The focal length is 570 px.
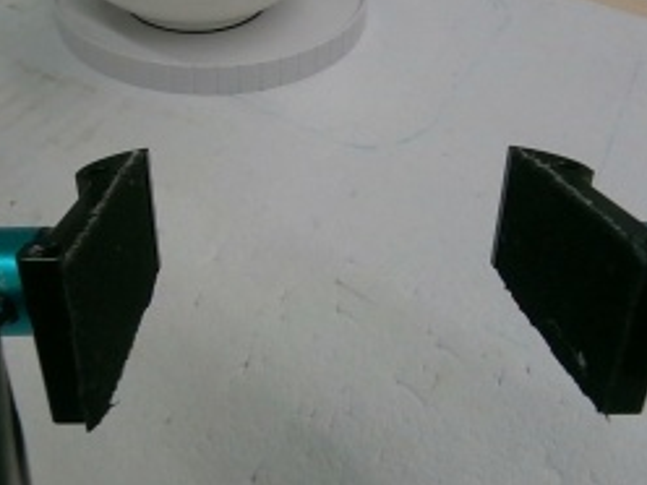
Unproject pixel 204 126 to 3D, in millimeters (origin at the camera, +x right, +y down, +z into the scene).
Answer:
(-52, -50, 241)

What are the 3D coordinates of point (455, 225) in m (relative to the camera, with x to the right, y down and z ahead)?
(0.049, -0.007, 0.217)

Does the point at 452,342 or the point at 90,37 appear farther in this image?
the point at 90,37

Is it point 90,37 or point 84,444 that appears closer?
point 84,444

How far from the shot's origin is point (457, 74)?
28.1cm

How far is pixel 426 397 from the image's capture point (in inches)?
6.79

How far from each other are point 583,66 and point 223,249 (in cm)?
21.2

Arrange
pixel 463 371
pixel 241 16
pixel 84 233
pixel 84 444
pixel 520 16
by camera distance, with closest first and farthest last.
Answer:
pixel 84 233 → pixel 84 444 → pixel 463 371 → pixel 241 16 → pixel 520 16

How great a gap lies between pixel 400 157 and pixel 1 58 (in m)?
0.197

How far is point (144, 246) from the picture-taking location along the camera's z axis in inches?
4.07

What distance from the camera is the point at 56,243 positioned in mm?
76

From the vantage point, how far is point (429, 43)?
0.976 ft

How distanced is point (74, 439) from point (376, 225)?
123 mm

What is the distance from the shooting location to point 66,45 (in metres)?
0.270

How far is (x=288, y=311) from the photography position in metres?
0.186

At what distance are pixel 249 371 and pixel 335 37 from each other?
0.571 ft

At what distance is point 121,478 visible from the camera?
14.9 cm

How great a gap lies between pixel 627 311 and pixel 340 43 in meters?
0.226

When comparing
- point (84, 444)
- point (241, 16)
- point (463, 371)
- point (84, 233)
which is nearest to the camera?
point (84, 233)

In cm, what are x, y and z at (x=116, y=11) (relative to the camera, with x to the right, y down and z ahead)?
(-10.3, -11.5, 26.9)

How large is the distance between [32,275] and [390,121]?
0.662 feet

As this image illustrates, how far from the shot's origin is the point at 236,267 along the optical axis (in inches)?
7.70
